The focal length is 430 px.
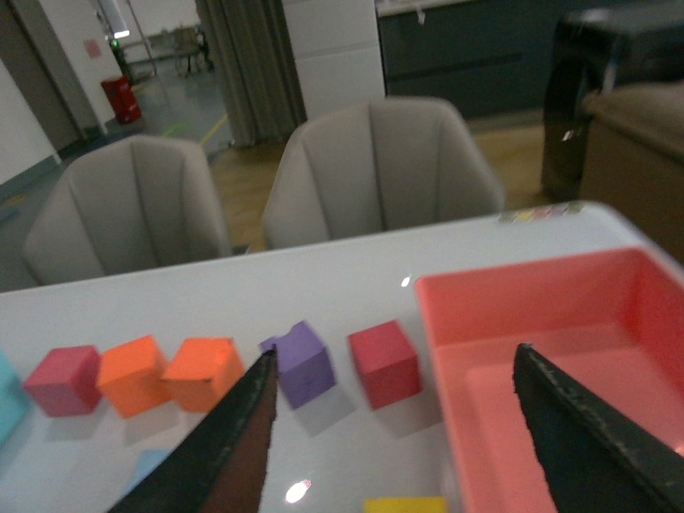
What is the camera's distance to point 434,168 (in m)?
0.89

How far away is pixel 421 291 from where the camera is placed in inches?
17.63

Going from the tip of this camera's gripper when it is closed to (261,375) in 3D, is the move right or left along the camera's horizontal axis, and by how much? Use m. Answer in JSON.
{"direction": "left", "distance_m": 0.025}

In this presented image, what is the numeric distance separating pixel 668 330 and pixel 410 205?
0.58m

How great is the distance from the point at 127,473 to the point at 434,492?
1.039 ft

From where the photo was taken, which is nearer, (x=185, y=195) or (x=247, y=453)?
(x=247, y=453)

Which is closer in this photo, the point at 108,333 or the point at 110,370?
the point at 110,370

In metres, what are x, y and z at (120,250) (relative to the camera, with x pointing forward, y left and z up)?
(1.013, 0.535, 0.026)

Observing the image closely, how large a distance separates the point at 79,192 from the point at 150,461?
2.657ft

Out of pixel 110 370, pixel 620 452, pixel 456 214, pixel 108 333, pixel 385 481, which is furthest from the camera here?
pixel 456 214

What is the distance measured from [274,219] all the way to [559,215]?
0.51m

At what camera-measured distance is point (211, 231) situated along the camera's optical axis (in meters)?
0.88

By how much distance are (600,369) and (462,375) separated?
0.466ft

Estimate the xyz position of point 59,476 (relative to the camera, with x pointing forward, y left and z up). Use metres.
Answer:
(0.458, 0.309, -0.233)

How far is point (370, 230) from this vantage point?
0.96m

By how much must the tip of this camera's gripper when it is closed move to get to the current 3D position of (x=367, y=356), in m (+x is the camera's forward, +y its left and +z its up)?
(0.339, -0.017, -0.075)

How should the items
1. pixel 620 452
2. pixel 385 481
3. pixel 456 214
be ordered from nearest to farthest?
pixel 620 452
pixel 385 481
pixel 456 214

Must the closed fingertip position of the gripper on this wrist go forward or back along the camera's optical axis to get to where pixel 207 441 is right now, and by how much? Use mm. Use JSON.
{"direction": "back", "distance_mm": 30}

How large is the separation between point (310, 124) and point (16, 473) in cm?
74.9

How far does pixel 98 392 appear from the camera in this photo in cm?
52.9

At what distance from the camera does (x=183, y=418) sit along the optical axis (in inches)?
19.29

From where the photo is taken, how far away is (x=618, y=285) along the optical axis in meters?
0.46

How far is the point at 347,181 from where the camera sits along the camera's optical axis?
3.002 ft

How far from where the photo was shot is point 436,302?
0.47 m

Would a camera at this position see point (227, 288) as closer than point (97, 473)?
No

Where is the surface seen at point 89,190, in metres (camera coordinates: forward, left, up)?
(0.971, 0.585, 0.163)

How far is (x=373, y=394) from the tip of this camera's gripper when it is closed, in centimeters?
36.3
